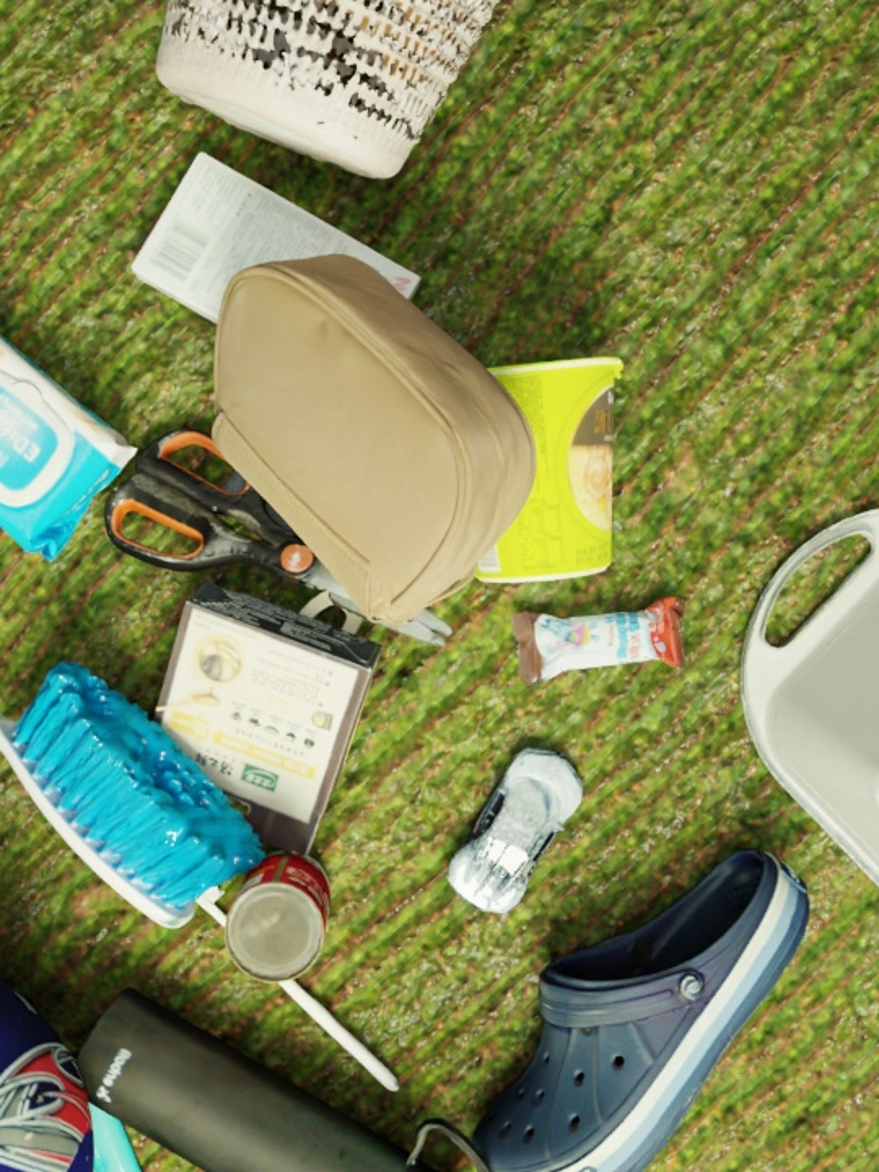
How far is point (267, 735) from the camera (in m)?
0.846
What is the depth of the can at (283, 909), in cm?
84.3
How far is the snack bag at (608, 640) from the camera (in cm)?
89.9
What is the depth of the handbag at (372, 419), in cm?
81.3
